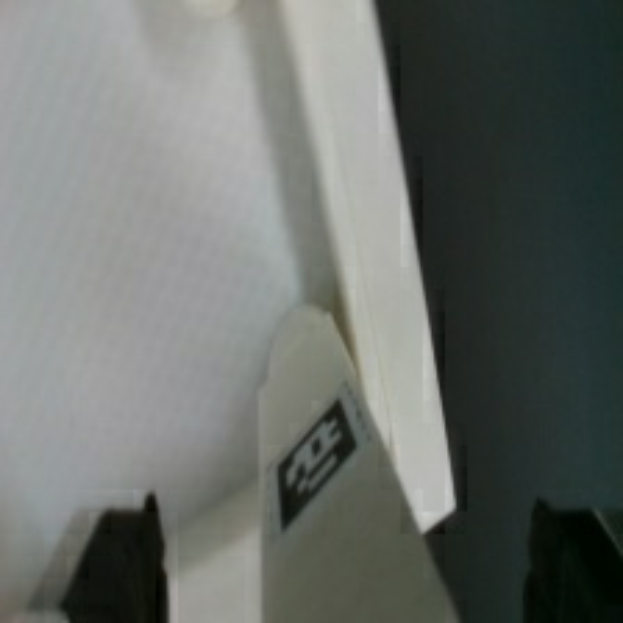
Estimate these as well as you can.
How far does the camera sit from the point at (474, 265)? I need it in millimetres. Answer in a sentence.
The camera sees the point at (474, 265) at a depth of 198 millimetres.
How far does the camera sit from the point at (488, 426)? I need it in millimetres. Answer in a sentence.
The camera sees the point at (488, 426) at a depth of 210 millimetres.
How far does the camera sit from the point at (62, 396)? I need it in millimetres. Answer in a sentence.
The camera sees the point at (62, 396) at a depth of 177 millimetres.
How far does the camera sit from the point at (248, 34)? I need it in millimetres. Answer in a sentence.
The camera sees the point at (248, 34) at a depth of 169 millimetres.
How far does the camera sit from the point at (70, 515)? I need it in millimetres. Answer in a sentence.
The camera sees the point at (70, 515) at a depth of 183 millimetres.
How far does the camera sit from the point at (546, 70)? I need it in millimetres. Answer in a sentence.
The camera sees the point at (546, 70) at a depth of 191 millimetres.
